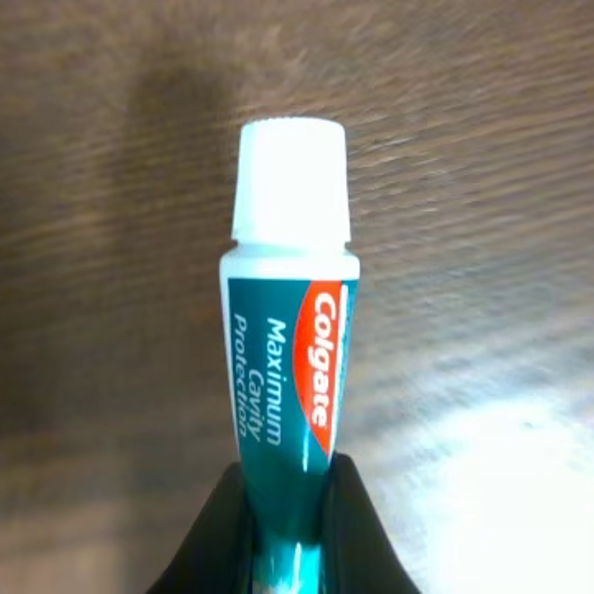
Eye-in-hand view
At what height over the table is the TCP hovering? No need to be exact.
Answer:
approx. 23 millimeters
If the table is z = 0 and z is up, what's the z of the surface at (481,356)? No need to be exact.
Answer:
approx. 0 millimeters
